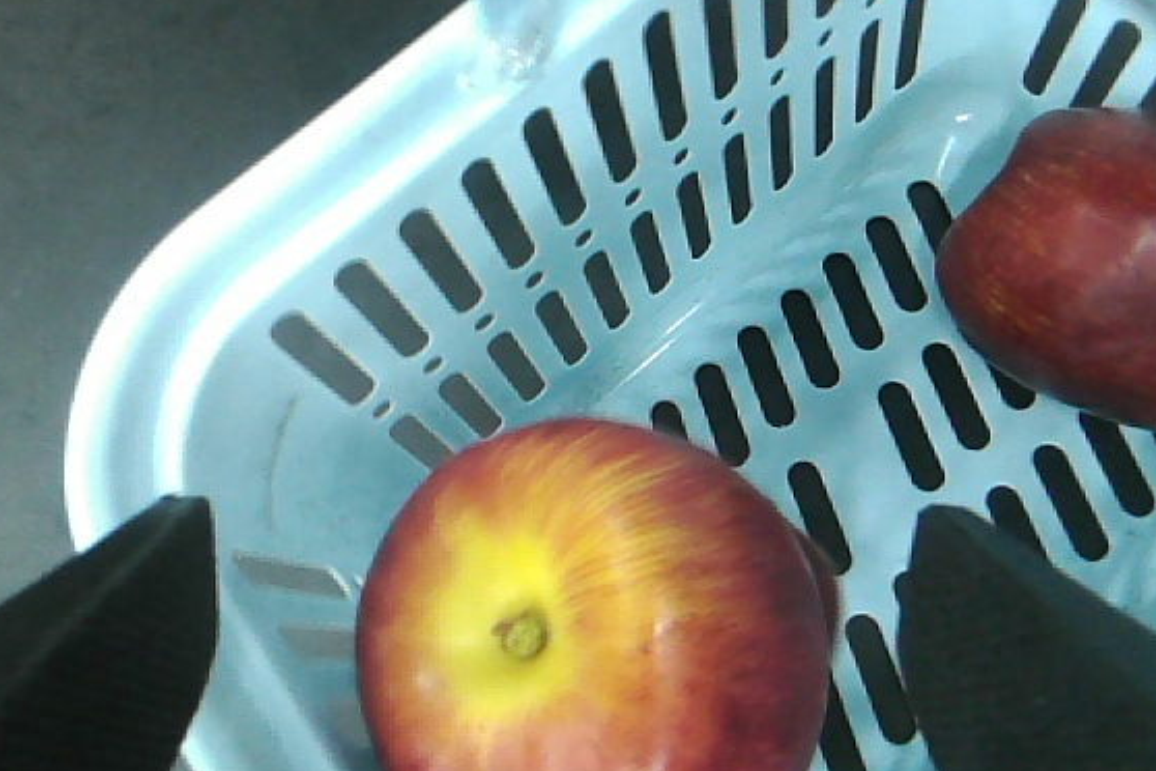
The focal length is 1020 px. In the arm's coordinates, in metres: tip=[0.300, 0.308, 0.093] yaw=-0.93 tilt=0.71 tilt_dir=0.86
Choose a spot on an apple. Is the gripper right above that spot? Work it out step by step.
Apple: at (599, 622)
Spot straight below the gripper: (614, 592)
Gap right in the picture ~ -0.002 m
Gap up in the picture ~ -0.005 m
Picture right, in the arm's axes = (cos(yaw), sin(yaw)) = (cos(-0.93), sin(-0.93)) = (0.598, -0.802)
Picture up, in the arm's axes = (-sin(yaw), cos(yaw)) = (0.802, 0.598)
Move = gap right * picture right + gap up * picture up = -0.002 * (0.598, -0.802) + (-0.005) * (0.802, 0.598) = (-0.005, -0.001) m
New position = tip + move = (0.300, 0.308) + (-0.005, -0.001) = (0.295, 0.307) m
Distance to move = sqrt((-0.005)**2 + (-0.001)**2) = 0.005 m
Lined up (within 0.02 m)? 0.005 < 0.02, so yes
